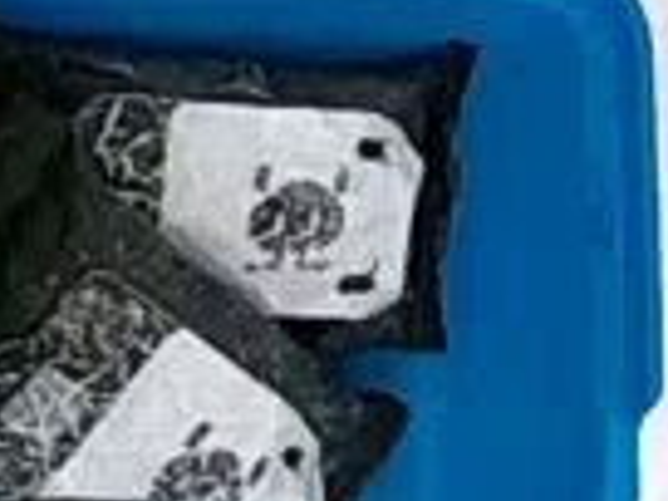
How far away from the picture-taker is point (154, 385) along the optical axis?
240 mm

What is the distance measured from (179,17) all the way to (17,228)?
6.2 centimetres

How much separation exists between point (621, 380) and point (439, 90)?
0.090m

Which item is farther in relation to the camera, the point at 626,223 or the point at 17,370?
the point at 626,223

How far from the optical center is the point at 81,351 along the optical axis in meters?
0.229

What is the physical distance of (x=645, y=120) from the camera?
268 millimetres

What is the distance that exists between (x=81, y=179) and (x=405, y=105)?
0.086 m

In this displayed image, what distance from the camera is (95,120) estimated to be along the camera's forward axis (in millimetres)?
237

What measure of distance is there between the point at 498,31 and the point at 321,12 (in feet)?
0.169

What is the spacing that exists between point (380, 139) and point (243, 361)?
6.3 centimetres

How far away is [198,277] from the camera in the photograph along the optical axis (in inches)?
9.70

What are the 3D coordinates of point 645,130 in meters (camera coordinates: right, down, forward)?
(0.081, -0.031, 0.269)

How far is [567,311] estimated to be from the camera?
281mm

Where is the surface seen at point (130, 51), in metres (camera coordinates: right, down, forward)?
(-0.044, -0.044, 0.246)

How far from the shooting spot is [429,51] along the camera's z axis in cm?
28.4

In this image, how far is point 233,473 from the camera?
0.843ft

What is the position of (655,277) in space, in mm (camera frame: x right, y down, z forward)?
(84, 7, 270)

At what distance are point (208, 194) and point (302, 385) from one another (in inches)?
2.09

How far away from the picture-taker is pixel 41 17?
0.797 ft
